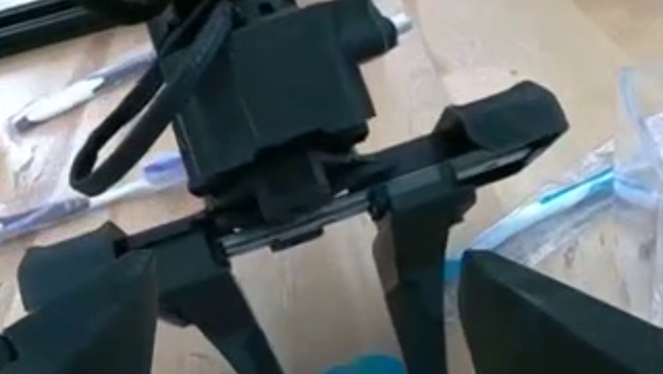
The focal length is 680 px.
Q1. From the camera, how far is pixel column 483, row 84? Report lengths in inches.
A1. 15

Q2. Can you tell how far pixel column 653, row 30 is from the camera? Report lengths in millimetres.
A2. 389

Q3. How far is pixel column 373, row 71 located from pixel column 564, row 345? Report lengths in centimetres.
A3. 35

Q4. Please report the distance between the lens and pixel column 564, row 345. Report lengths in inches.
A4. 3

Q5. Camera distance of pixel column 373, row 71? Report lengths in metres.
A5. 0.42

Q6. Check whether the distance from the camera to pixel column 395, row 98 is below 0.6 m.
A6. Yes.

